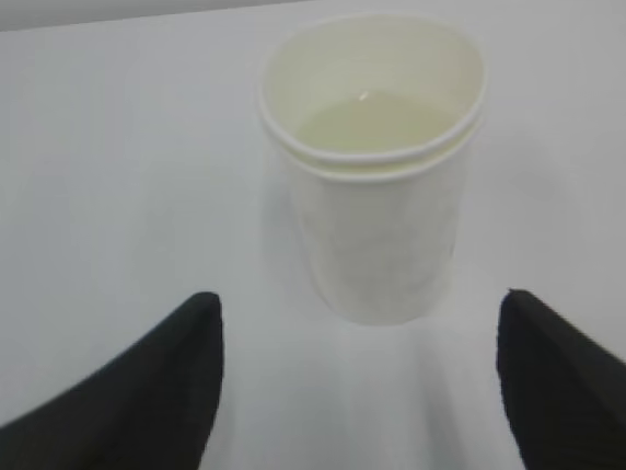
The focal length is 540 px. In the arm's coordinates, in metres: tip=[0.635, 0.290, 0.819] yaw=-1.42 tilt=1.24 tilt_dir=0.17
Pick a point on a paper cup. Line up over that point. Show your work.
Paper cup: pixel (372, 186)
Going straight down, the gripper lands at: (367, 464)
Gap right in the image ≈ 0.003 m
Gap up in the image ≈ 0.036 m
Image right, in the arm's axes = (cos(yaw), sin(yaw)) = (cos(-1.42), sin(-1.42)) = (0.150, -0.989)
Image up, in the arm's axes = (-sin(yaw), cos(yaw)) = (0.989, 0.150)
Move = gap right × image right + gap up × image up = 0.003 × (0.150, -0.989) + 0.036 × (0.989, 0.150) = (0.036, 0.002) m
New position = tip + move = (0.635, 0.290) + (0.036, 0.002) = (0.671, 0.292) m
Length of the move = √(0.036² + 0.002²) = 0.036 m
Lined up already (within 0.02 m)? 0.036 ≥ 0.02, so no
